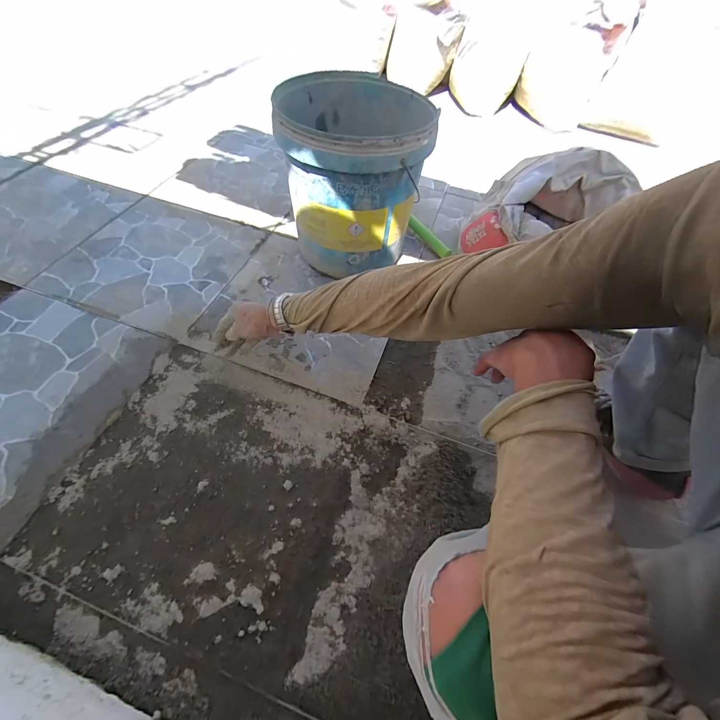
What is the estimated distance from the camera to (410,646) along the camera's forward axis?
258mm

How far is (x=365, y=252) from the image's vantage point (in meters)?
0.727

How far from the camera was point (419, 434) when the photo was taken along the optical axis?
0.615 m

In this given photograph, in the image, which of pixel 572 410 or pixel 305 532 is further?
pixel 305 532

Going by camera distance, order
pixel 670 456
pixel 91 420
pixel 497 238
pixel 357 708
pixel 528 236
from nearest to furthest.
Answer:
pixel 357 708
pixel 670 456
pixel 91 420
pixel 528 236
pixel 497 238

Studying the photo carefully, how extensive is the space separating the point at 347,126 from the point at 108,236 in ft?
2.179

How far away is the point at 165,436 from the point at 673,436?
32.10 inches

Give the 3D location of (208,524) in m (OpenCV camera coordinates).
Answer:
(-0.238, 0.257, 0.508)

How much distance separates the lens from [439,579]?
0.251 m

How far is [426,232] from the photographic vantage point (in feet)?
2.841

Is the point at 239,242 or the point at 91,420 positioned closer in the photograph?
the point at 91,420

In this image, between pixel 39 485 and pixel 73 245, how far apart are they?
1.961ft

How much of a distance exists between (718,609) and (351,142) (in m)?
0.702

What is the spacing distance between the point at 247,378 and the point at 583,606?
0.592m

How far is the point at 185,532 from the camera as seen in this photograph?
1.639 ft

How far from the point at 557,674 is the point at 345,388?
509 mm

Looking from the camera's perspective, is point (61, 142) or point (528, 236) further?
point (61, 142)

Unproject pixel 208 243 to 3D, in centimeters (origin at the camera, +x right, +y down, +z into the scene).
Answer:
(-39.5, -30.4, 84.8)

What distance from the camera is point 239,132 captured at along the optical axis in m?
1.155

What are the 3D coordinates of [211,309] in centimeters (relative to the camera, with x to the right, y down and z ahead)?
(-33.7, -11.5, 73.4)

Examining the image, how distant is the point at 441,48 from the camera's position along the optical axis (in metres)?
1.246

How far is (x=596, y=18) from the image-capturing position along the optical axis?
1.098 m

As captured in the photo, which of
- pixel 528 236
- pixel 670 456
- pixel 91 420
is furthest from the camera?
pixel 528 236
